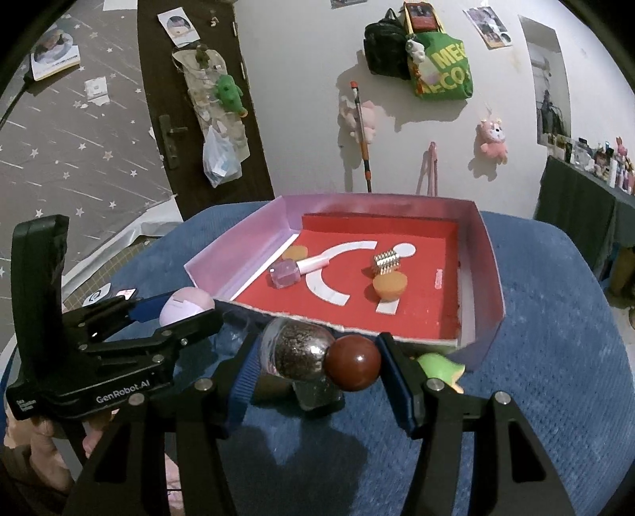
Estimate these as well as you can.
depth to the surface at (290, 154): 143.8 centimeters
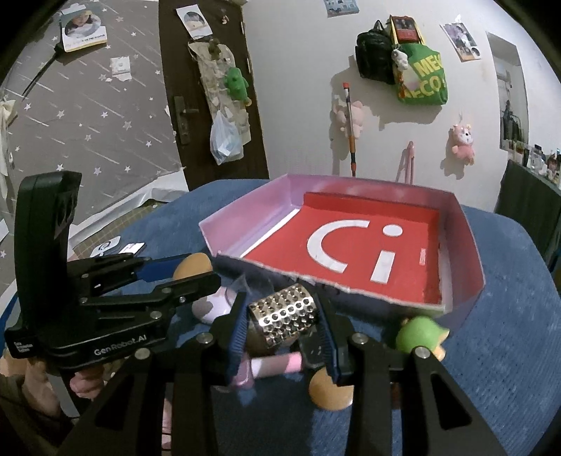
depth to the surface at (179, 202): 61.3 centimeters
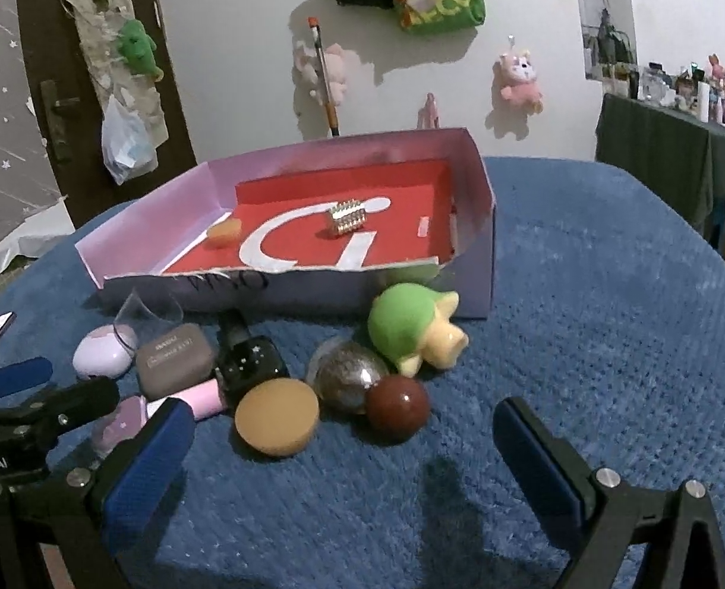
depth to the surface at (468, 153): 31.2 centimeters
